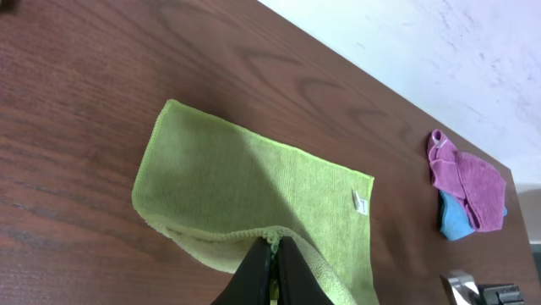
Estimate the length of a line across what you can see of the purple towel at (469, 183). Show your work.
Actual size ≈ 21.3 cm
Endpoints: (429, 140), (502, 217)
Apparent size = √((502 - 429)² + (217 - 140)²) = 106 px
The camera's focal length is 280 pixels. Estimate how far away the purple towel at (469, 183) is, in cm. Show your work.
Depth = focal length · actual size / apparent size = 280 · 21.3 / 106 = 56.3 cm
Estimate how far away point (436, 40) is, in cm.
45.5
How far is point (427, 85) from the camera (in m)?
0.545
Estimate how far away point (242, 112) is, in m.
0.319
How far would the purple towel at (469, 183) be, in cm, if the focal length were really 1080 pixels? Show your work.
Depth = focal length · actual size / apparent size = 1080 · 21.3 / 106 = 217.0 cm
